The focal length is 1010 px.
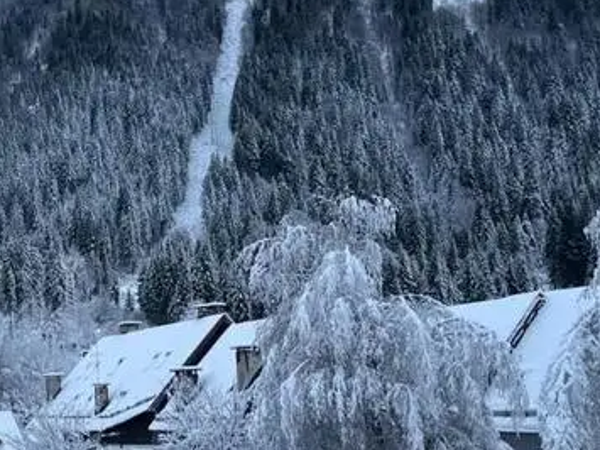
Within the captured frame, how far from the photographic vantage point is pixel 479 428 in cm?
2782

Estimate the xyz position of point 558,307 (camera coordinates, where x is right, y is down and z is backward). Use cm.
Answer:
(890, 291, -3727)

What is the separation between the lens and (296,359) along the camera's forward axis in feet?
89.8

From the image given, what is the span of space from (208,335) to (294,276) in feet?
76.0

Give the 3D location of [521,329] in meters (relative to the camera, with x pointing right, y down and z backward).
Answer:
(7.47, 3.61, -36.35)

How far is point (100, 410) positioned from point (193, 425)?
2123cm

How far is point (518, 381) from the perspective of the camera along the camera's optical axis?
27.9 m

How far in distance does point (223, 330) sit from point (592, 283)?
3135 cm

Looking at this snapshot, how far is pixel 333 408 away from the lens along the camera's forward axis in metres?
26.4

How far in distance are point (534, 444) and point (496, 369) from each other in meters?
5.75

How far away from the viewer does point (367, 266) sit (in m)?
29.2

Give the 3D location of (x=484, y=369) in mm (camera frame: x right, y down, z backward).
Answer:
(4788, 3862, -27844)

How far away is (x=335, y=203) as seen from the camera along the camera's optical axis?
30.1 m

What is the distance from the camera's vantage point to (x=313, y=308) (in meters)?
27.2

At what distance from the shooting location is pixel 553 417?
2116cm

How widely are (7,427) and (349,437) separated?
4225 centimetres

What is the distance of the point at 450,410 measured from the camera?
90.8 ft

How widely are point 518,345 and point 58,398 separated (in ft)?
98.1
